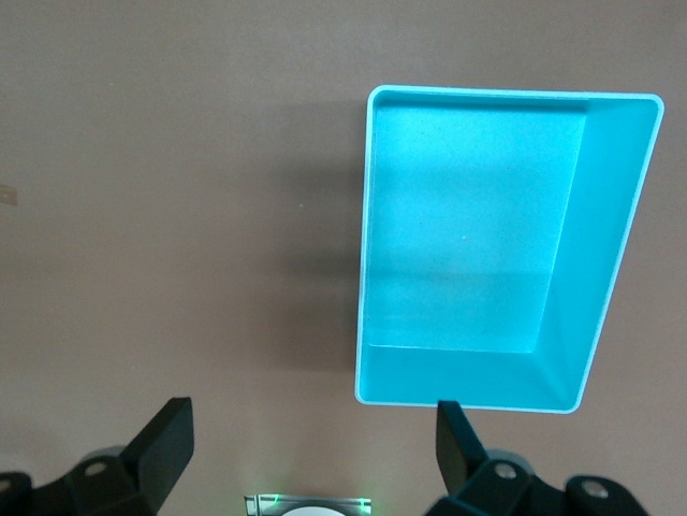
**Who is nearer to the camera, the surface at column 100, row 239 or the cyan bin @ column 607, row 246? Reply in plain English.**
Between the surface at column 100, row 239 and the cyan bin @ column 607, row 246, the one that comes first in depth is the cyan bin @ column 607, row 246.

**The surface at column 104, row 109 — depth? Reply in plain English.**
Along the camera's viewing axis, the surface at column 104, row 109 is 446 mm out.

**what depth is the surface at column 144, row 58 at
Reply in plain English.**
The distance between the camera and the surface at column 144, row 58 comes out to 427 mm.

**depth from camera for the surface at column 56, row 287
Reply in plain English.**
From the lens, the surface at column 56, row 287 is about 524 mm away.

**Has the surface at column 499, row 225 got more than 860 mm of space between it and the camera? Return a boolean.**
false

